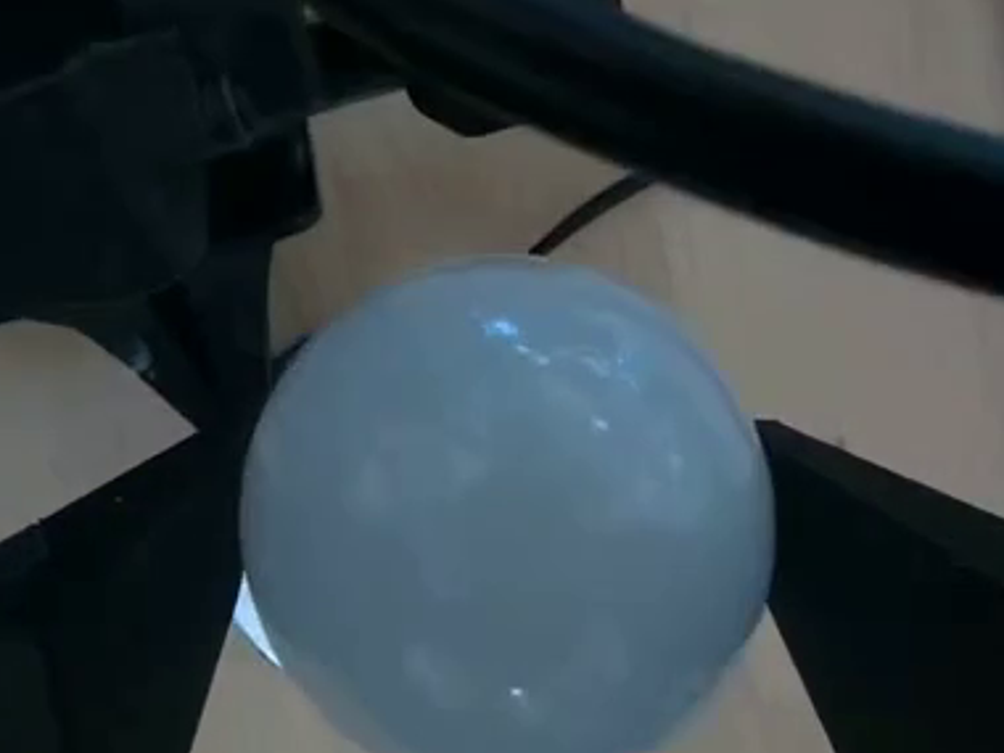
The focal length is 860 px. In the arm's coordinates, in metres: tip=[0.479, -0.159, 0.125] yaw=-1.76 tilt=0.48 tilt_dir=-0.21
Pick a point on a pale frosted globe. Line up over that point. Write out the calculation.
Pale frosted globe: at (511, 484)
Where the gripper would land: (492, 446)
Error right in the image ≈ 0.000 m
Error up in the image ≈ -0.003 m
Image right, in the arm's axes = (cos(yaw), sin(yaw)) = (cos(-1.76), sin(-1.76)) = (-0.188, -0.982)
Image up, in the arm's axes = (-sin(yaw), cos(yaw)) = (0.982, -0.188)
Move = error right · image right + error up · image up = 0.000 · (-0.188, -0.982) + (-0.003) · (0.982, -0.188) = (-0.003, 0.001) m
Target = tip + move = (0.479, -0.159) + (-0.003, 0.001) = (0.476, -0.158) m
Distance to move = √((-0.003)² + 0.001²) = 0.003 m
Lined up to begin with (within 0.02 m)? 0.003 < 0.02, so yes
